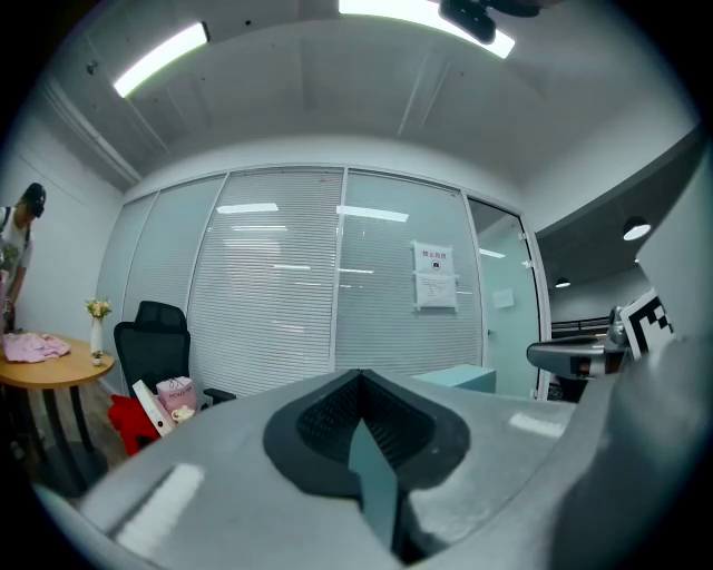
Looking at point [477, 220] and point [467, 322], the one further back is point [477, 220].
Point [459, 342] and point [479, 200] differ in depth, and the closer of them is point [459, 342].
From the lens, point [290, 159] is about 118.3 centimeters away.
Point [479, 200] and point [223, 282] sit about 228.7 centimeters from each other.
The picture puts point [401, 226] at a depth of 115.0 centimeters.
The distance separating point [477, 220] and point [401, 226] is roughly 99.0 centimeters.
